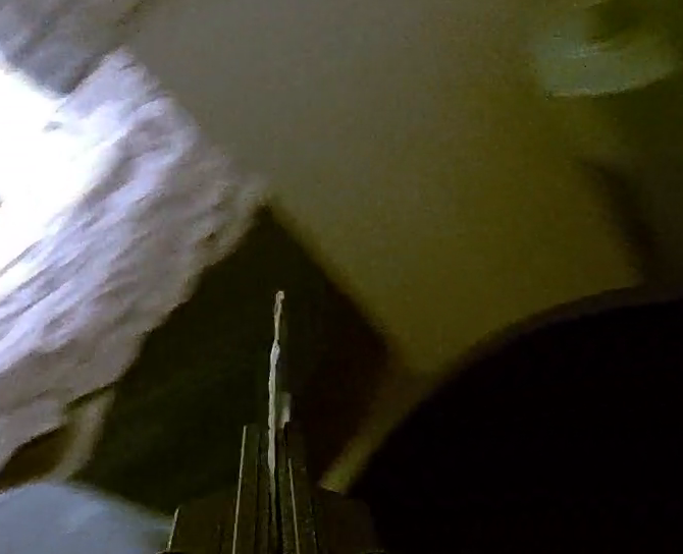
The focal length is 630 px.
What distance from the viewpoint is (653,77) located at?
23.1 centimetres

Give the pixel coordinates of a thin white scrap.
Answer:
(276, 352)

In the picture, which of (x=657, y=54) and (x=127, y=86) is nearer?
(x=657, y=54)

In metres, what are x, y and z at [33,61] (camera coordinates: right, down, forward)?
(-1.113, -0.813, 2.033)

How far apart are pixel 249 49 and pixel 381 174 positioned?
16.1 centimetres

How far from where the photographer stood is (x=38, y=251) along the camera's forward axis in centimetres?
172.0

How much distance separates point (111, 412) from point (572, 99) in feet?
2.163

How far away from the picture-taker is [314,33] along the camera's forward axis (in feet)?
1.571

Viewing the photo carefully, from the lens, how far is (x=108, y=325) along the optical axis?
0.810m

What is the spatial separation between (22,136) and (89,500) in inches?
96.21

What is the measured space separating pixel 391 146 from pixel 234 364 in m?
0.445

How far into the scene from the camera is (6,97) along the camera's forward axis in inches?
87.14

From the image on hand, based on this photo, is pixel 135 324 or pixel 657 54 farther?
pixel 135 324

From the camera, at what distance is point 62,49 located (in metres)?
1.961

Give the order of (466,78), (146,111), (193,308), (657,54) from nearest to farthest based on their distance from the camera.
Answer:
(657,54) → (466,78) → (193,308) → (146,111)

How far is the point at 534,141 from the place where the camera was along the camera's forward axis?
489 millimetres

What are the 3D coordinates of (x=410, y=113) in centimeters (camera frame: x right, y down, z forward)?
(5.9, -13.5, 50.9)

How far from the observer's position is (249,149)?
1.921 ft
